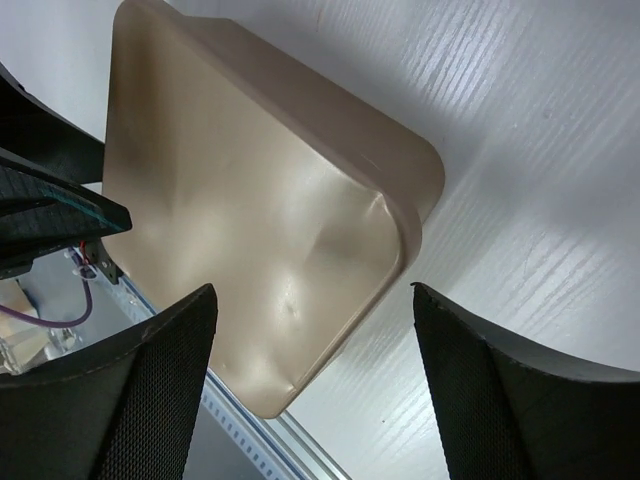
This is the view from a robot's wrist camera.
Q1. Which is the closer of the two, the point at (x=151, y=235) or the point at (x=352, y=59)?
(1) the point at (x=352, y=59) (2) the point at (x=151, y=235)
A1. (1)

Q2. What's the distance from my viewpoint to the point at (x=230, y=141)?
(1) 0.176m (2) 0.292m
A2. (1)

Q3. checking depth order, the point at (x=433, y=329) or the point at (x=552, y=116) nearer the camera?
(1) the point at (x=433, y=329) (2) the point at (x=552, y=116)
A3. (1)

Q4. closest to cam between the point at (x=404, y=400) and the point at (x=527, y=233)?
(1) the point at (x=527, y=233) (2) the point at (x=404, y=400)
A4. (1)

